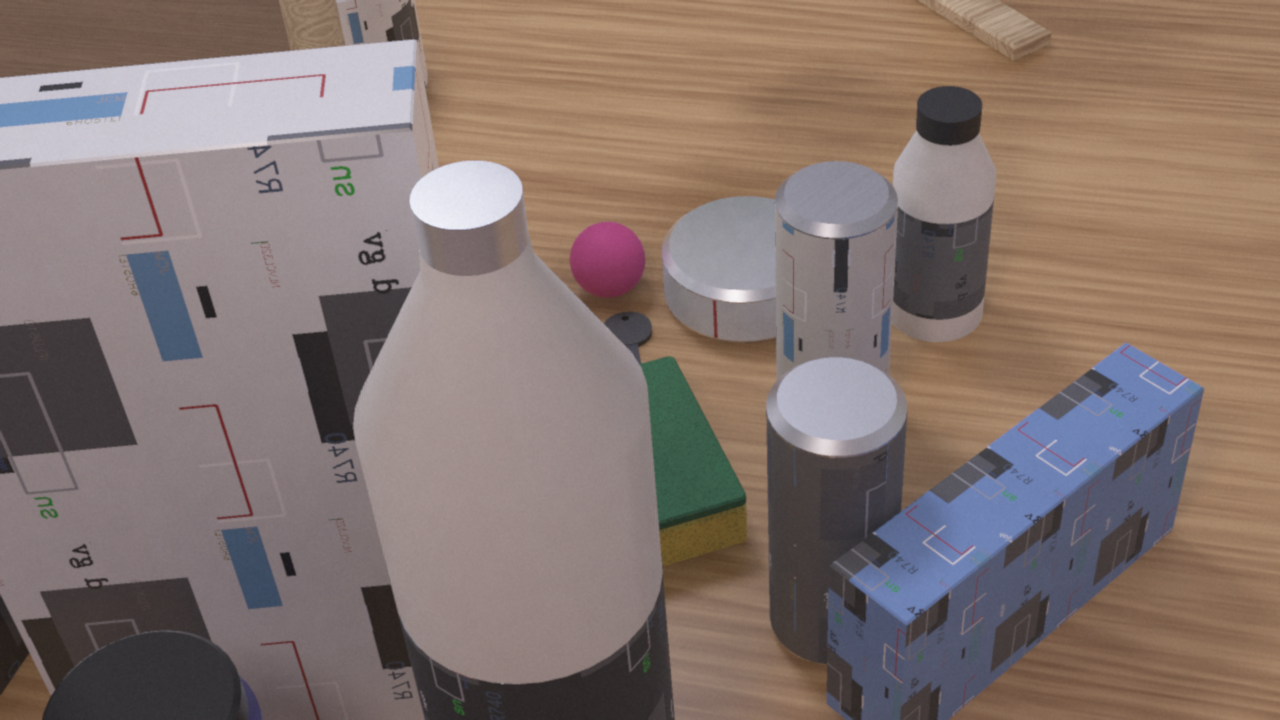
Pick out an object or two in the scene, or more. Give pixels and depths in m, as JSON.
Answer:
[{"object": "ball", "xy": [607, 259], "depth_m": 0.867}, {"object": "box", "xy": [1009, 543], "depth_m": 0.639}]

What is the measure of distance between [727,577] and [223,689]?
0.880 feet

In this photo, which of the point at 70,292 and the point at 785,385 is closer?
the point at 70,292

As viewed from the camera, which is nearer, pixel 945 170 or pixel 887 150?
pixel 945 170

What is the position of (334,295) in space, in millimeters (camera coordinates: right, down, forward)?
(-98, -21, 543)

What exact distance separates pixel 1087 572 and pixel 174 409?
1.240ft

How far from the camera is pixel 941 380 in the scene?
0.833 meters

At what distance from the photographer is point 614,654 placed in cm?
53.0

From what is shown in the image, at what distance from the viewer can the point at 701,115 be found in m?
1.014

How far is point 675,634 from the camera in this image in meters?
0.728

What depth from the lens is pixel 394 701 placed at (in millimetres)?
689

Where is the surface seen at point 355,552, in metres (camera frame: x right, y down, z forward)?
(-0.105, 0.071, 0.627)

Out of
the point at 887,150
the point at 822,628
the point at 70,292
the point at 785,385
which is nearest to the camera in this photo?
the point at 70,292

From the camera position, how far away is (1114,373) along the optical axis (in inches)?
27.65

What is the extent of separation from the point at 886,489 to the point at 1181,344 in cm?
27.1

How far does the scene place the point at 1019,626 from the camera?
2.257 feet

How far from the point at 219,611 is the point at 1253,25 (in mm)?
740

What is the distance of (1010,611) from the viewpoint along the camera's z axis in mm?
673
